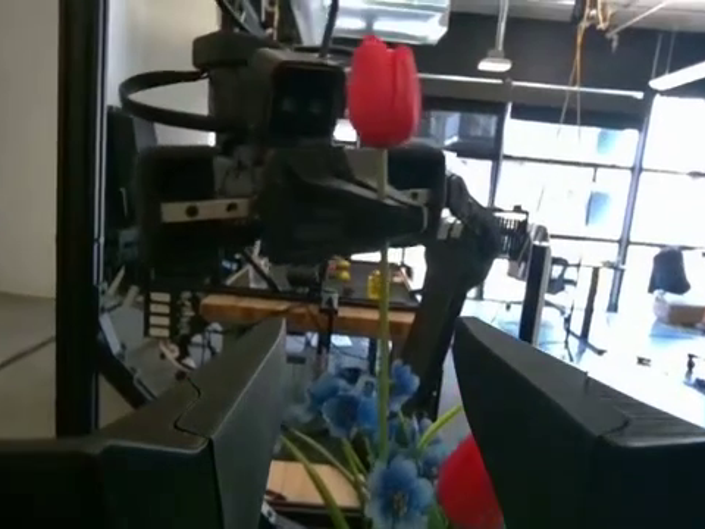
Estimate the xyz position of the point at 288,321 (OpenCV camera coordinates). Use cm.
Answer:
(-21.3, 18.6, 157.2)

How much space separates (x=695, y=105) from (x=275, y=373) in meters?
5.583

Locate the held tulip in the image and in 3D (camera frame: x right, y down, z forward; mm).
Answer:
(382,88), at (12, -73, 199)

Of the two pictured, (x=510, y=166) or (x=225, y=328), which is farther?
(x=510, y=166)

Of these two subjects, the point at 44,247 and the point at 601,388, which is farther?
the point at 44,247

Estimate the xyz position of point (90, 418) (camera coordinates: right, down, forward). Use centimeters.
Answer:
(-28.5, 16.7, 50.6)

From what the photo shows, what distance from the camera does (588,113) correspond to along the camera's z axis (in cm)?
448.7

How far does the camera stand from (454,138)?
4.611 meters

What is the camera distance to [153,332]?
1.679 m

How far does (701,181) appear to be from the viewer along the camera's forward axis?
4548 millimetres

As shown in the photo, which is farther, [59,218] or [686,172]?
[686,172]

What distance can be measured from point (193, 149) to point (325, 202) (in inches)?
2.78

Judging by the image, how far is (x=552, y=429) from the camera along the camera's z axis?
69mm

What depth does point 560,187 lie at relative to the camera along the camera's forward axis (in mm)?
4642

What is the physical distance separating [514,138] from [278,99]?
472.7 centimetres

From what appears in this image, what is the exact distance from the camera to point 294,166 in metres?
0.231

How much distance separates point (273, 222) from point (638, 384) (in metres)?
3.929

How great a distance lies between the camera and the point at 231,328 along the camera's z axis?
1.606 m
